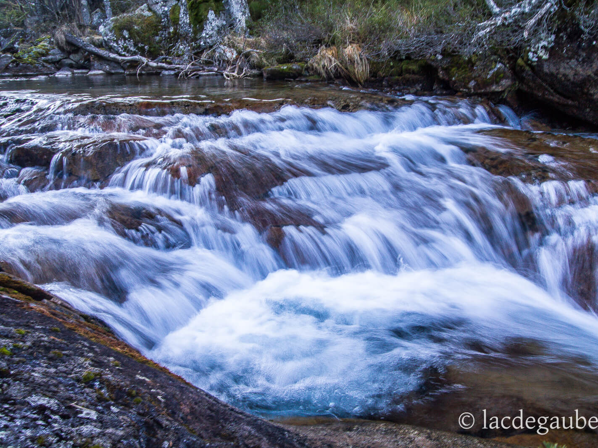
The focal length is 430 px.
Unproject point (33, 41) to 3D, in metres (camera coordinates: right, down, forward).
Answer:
(-11.79, -8.10, 18.93)

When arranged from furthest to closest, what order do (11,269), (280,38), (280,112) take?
(280,38) → (280,112) → (11,269)

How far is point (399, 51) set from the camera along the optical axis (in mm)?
9951

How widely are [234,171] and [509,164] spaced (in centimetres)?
362

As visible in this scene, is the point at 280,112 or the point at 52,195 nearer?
the point at 52,195

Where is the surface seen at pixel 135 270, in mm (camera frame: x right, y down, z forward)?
(-1535, 439, 4013)

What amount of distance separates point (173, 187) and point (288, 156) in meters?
1.80

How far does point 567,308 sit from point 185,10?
16333mm

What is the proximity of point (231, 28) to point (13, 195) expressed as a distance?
1178cm

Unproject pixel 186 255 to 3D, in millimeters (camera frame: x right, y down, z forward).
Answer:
(-1192, 333, 4512)

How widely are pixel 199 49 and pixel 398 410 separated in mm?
15381

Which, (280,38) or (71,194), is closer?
(71,194)

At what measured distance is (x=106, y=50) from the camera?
1605cm

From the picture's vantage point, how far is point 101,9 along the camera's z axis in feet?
68.7

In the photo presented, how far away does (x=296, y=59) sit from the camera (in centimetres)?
1222

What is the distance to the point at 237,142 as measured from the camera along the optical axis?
6.63 metres

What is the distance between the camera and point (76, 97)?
8690 mm

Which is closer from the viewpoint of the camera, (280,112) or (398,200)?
(398,200)

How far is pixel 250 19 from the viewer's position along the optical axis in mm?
15102

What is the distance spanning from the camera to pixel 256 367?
307 centimetres

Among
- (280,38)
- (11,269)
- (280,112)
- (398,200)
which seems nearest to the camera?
(11,269)

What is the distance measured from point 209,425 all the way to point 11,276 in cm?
137

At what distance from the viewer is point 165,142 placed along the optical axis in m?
6.51
